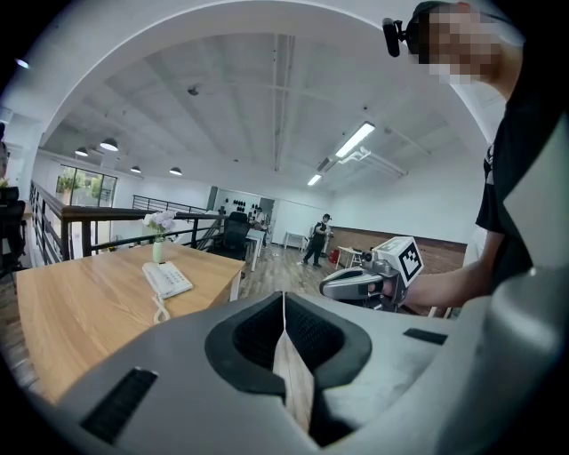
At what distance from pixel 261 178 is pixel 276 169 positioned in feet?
2.57

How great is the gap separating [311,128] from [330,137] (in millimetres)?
516

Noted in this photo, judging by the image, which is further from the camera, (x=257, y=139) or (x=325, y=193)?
(x=325, y=193)

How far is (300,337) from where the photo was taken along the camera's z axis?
0.08m

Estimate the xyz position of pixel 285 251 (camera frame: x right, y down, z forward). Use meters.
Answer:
(0.105, 0.930, 5.235)

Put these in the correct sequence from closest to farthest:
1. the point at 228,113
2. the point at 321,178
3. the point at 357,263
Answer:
the point at 228,113 < the point at 357,263 < the point at 321,178

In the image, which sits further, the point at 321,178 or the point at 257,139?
the point at 321,178

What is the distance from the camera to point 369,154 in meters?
2.16

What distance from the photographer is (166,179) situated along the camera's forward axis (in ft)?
16.81

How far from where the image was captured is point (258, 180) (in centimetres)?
574.9

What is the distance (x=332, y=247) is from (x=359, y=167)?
328.6 centimetres

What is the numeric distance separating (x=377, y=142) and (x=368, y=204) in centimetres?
186.5

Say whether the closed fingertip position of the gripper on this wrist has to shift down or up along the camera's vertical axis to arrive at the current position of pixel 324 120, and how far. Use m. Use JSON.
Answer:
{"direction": "up", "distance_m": 2.340}

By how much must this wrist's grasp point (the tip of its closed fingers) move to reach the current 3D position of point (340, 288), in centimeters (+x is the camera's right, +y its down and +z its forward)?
(8.6, 4.5, 8.9)

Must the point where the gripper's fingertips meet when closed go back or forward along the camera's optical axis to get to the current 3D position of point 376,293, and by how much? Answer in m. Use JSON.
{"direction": "forward", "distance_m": 0.082}

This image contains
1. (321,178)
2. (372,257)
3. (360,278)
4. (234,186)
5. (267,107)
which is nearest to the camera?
(360,278)

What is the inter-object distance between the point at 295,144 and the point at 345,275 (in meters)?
4.16

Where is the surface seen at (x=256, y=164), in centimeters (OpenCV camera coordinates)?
(-118.0, -282.4, 557.4)

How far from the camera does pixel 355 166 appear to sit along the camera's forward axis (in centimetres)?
347.2

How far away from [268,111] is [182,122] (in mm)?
2774

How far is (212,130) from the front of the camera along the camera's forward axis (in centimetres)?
333.2

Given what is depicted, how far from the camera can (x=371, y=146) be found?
2.35 metres

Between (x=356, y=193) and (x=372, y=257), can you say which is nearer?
(x=372, y=257)

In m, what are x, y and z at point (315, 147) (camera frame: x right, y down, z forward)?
(0.909, -2.317, 3.428)

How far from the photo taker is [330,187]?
5.73 meters

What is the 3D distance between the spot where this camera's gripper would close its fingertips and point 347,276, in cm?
18.7

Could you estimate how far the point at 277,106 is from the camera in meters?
2.16
